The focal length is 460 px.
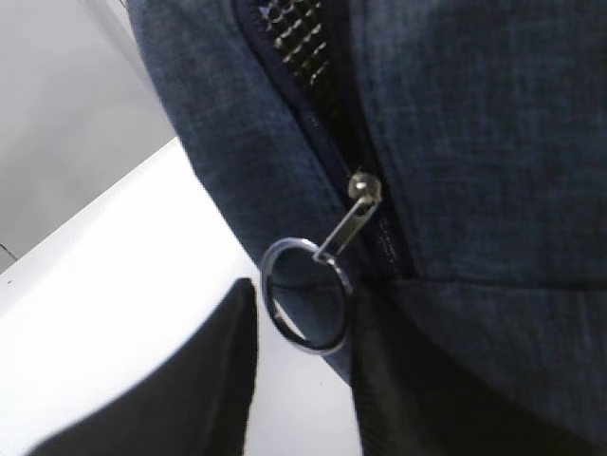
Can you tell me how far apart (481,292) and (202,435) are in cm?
6.8

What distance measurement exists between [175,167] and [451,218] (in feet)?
1.734

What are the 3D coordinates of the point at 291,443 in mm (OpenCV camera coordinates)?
(-6, 101, 204)

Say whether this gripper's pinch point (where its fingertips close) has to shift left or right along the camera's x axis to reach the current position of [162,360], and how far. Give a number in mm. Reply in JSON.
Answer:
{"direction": "left", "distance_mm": 89}

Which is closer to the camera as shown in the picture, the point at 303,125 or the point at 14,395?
the point at 303,125

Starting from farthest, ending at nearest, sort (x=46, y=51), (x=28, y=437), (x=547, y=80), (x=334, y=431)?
(x=46, y=51) → (x=28, y=437) → (x=334, y=431) → (x=547, y=80)

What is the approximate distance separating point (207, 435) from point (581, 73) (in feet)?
0.239

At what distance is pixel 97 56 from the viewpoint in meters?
0.786

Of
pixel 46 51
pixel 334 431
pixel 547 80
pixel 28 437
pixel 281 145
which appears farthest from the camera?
pixel 46 51

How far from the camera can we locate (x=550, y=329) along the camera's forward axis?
0.322 feet

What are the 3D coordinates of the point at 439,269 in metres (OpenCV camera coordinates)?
(0.030, 0.013, 0.105)

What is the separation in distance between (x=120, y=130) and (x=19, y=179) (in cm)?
18.2

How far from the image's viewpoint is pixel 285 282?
5.09 inches

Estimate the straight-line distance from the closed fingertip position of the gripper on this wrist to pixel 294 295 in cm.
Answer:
1.0

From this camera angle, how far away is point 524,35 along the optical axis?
0.225 feet

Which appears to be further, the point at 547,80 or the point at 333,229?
the point at 333,229

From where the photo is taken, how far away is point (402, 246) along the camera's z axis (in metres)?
0.106

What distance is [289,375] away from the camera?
0.233 m

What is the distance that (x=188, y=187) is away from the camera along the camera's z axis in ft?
1.664

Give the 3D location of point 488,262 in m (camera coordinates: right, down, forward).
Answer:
(0.038, 0.011, 0.097)

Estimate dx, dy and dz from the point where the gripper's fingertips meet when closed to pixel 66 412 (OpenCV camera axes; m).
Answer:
(-0.152, 0.103, 0.180)

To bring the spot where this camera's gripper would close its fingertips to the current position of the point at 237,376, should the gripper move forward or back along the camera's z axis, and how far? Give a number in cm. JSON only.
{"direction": "back", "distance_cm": 3.0}

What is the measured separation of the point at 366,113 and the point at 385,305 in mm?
41

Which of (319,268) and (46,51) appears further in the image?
(46,51)

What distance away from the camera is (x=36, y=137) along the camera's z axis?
2.457 ft

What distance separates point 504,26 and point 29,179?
2.735 feet

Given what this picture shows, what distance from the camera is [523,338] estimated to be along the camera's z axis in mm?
103
